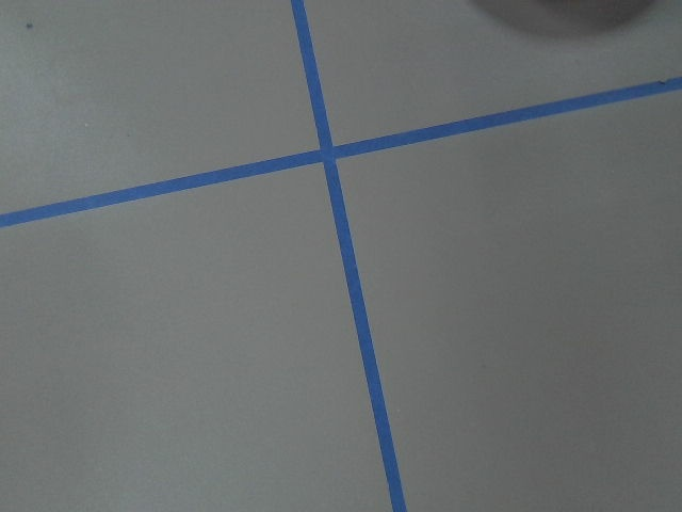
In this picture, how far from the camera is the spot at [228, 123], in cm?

39.1 cm

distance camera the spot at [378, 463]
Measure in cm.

37.7 cm

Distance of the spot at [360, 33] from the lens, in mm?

392 mm

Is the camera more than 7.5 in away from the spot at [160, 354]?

yes

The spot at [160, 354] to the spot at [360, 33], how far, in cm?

29.7 cm

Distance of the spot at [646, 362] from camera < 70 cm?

yes

